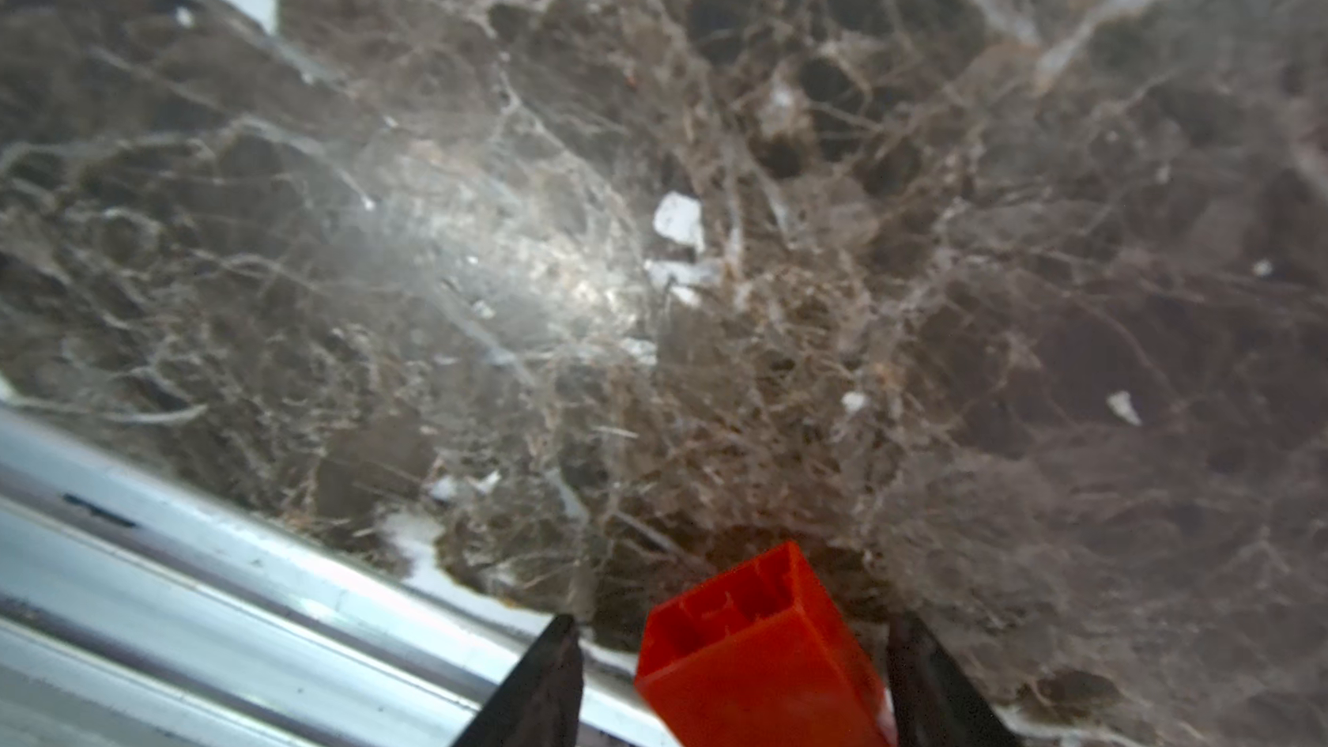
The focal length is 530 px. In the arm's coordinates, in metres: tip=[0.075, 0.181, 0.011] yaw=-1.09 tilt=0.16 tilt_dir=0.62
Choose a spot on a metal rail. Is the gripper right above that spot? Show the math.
Metal rail: pixel (225, 603)
Where the gripper would land: (733, 643)
Error right in the image ≈ -0.101 m
Error up in the image ≈ -0.001 m
Image right, in the arm's axes = (cos(yaw), sin(yaw)) = (cos(-1.09), sin(-1.09)) = (0.462, -0.887)
Image up, in the arm's axes = (-sin(yaw), cos(yaw)) = (0.887, 0.462)
Move = error right × image right + error up × image up = -0.101 × (0.462, -0.887) + (-0.001) × (0.887, 0.462) = (-0.048, 0.089) m
Target = tip + move = (0.075, 0.181) + (-0.048, 0.089) = (0.027, 0.270) m
Distance to move = √((-0.048)² + 0.089²) = 0.101 m
Lined up (within 0.02 m)? 0.101 ≥ 0.02, so no
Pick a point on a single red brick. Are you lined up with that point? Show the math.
Single red brick: pixel (767, 702)
Where the gripper would land: (733, 643)
Error right in the image ≈ 0.006 m
Error up in the image ≈ -0.002 m
Image right, in the arm's axes = (cos(yaw), sin(yaw)) = (cos(-1.09), sin(-1.09)) = (0.462, -0.887)
Image up, in the arm's axes = (-sin(yaw), cos(yaw)) = (0.887, 0.462)
Move = error right × image right + error up × image up = 0.006 × (0.462, -0.887) + (-0.002) × (0.887, 0.462) = (0.001, -0.006) m
Target = tip + move = (0.075, 0.181) + (0.001, -0.006) = (0.076, 0.175) m
Distance to move = √(0.001² + (-0.006)²) = 0.006 m
Lined up (within 0.02 m)? 0.006 < 0.02, so yes
